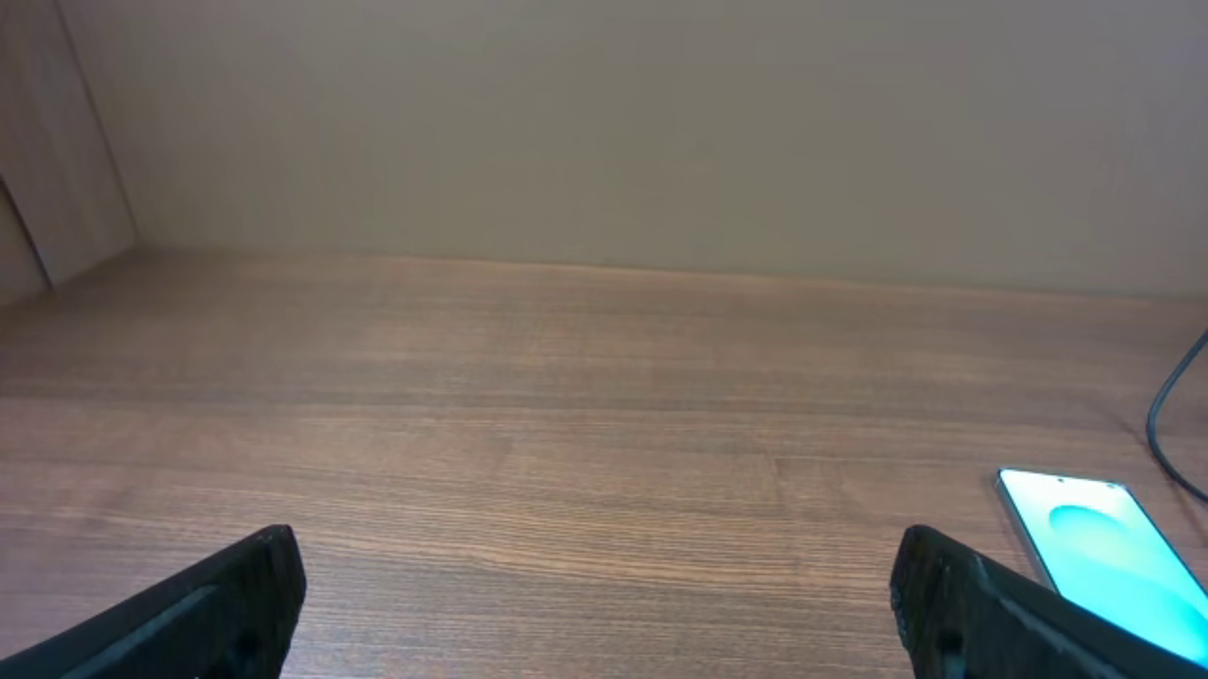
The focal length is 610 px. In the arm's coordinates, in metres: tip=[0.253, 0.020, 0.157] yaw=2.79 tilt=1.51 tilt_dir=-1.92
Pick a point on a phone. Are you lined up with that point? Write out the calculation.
Phone: at (1114, 566)
Spot straight below the gripper: below the image
Offset right in the image ≈ 0.261 m
Offset up in the image ≈ 0.144 m
Image right, in the arm's axes = (cos(yaw), sin(yaw)) = (cos(2.79), sin(2.79)) = (-0.939, 0.344)
Image up, in the arm's axes = (-sin(yaw), cos(yaw)) = (-0.344, -0.939)
Move = offset right × image right + offset up × image up = 0.261 × (-0.939, 0.344) + 0.144 × (-0.344, -0.939) = (-0.295, -0.045) m
Goal = tip + move = (0.253, 0.020) + (-0.295, -0.045) = (-0.042, -0.025) m
Distance to move = √((-0.295)² + (-0.045)²) = 0.298 m
Lined up (within 0.02 m)? 0.298 ≥ 0.02, so no
